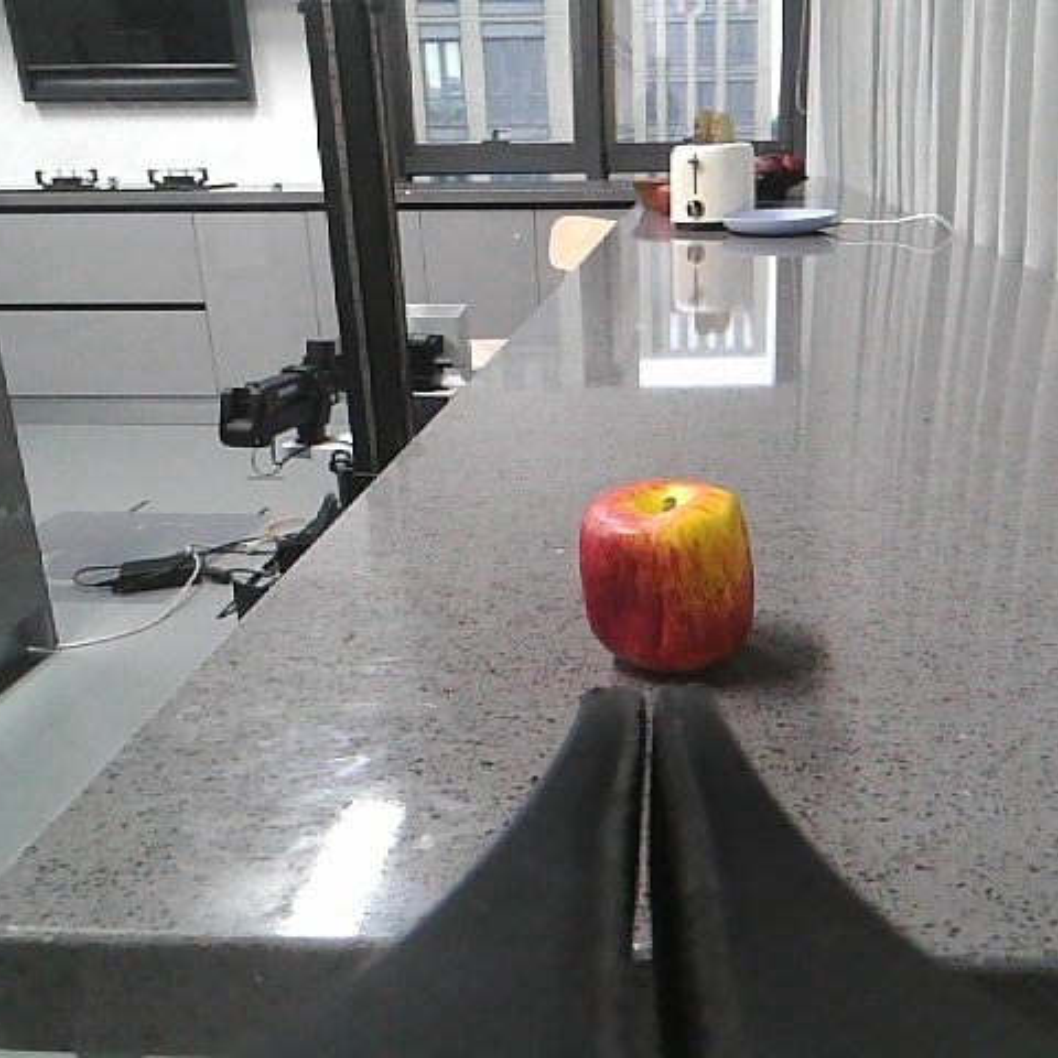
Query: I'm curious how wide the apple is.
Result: About 0.06 m.
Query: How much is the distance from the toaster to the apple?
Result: About 1.90 m.
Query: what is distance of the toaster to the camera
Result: About 2.17 m.
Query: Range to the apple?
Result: About 0.38 m.
